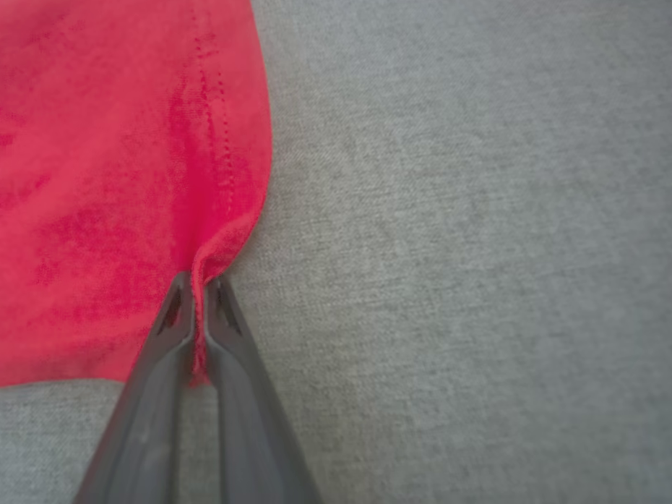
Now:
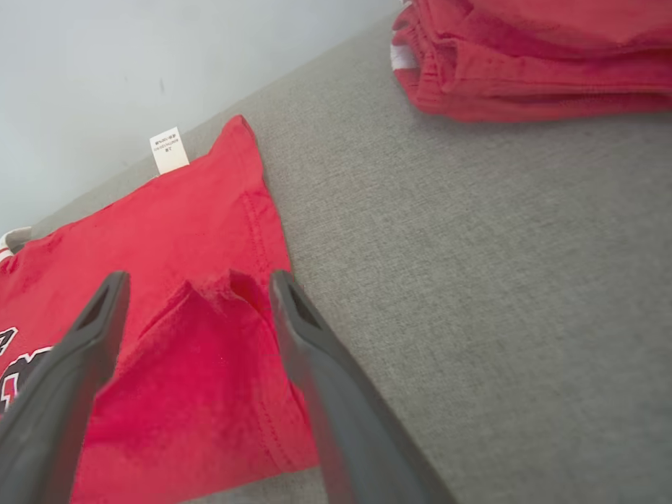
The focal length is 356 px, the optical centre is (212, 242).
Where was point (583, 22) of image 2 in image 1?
out of view
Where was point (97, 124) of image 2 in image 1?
out of view
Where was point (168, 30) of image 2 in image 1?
out of view
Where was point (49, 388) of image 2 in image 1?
on the gripper
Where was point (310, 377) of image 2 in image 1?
on the gripper
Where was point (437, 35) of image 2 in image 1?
out of view
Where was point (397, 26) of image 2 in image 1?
out of view
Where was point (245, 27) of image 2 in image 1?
out of view
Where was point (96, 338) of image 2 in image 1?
on the gripper
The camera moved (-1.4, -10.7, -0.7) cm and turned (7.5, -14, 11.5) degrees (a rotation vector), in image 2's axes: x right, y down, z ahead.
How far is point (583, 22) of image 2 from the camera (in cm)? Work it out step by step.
In image 1: out of view, so can't triangulate
Estimated depth ~ 11.8 cm
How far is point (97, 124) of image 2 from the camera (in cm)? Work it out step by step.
In image 1: out of view, so can't triangulate
Estimated depth ~ 47.9 cm
